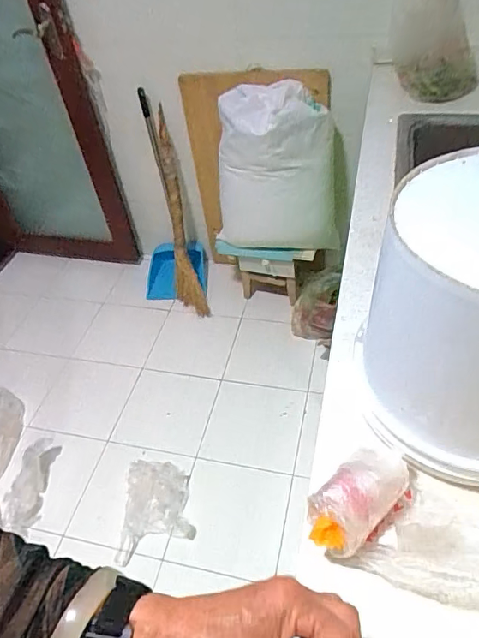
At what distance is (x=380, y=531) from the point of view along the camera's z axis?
0.489 meters

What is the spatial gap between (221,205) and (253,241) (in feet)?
0.560

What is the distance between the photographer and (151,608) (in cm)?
31.7

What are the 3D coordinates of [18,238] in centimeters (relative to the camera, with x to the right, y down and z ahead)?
(-106.2, -38.7, 231.6)

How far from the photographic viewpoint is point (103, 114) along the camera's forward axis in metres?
1.766

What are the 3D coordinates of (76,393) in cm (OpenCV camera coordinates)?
(-63.6, 29.1, 188.9)

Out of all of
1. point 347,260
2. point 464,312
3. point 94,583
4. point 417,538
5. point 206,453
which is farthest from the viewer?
point 206,453

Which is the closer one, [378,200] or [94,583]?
[94,583]

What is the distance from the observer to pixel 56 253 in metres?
2.281

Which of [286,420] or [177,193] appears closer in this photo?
[286,420]

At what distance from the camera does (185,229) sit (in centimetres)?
192.3

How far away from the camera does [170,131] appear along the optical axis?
64.62 inches

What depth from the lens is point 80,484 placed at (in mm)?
1505

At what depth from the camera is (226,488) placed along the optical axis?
1.488 metres

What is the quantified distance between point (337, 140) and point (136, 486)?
1202mm

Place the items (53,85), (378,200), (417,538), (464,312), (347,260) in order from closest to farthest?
(464,312) → (417,538) → (347,260) → (378,200) → (53,85)

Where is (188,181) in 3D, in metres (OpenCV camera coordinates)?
(-0.186, -0.496, 1.744)

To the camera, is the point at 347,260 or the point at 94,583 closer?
the point at 94,583

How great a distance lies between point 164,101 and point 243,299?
77.7 centimetres

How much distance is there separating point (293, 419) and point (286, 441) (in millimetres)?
79

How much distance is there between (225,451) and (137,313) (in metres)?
0.748

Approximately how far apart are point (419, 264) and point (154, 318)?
165.1 centimetres

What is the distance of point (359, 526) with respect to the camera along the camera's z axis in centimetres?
45.8
